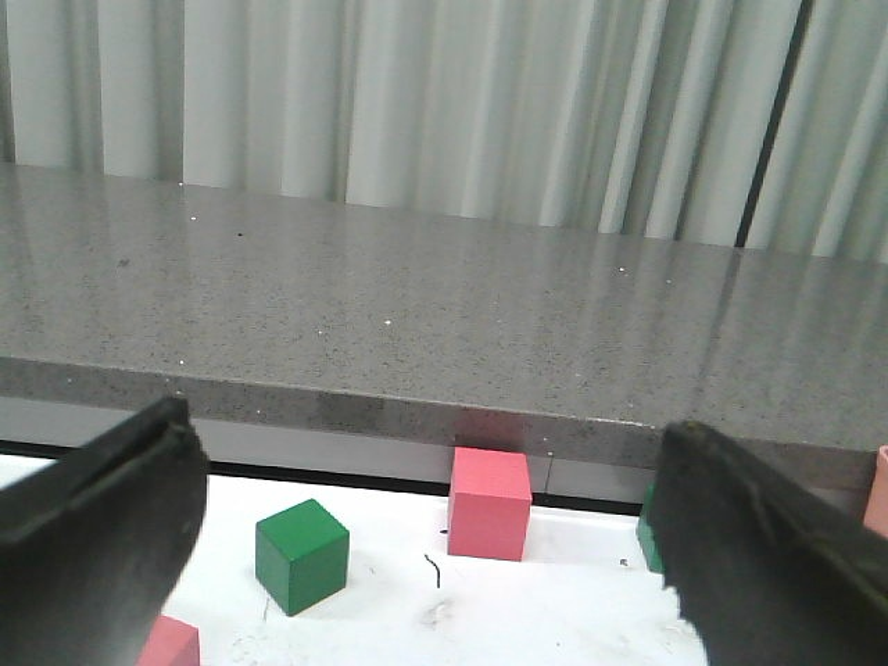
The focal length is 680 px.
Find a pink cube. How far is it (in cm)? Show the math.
Position in the image: (489, 512)
Opposite edges: (484, 557), (495, 451)
Size in pixels = sqrt((495 - 484)**2 + (557 - 451)**2) = 107 px
True size ~ 8.2 cm
Depth = focal length * true size / size in pixels = 680 * 8.2 / 107 = 52.1 cm
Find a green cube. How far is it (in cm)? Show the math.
Position in the image: (300, 541)
Opposite edges: (259, 578), (346, 530)
Size in pixels = sqrt((346 - 259)**2 + (578 - 530)**2) = 99 px
True size ~ 7.1 cm
Depth = focal length * true size / size in pixels = 680 * 7.1 / 99 = 48.8 cm
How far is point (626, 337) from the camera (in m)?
0.738
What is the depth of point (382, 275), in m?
0.840
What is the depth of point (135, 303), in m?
0.685
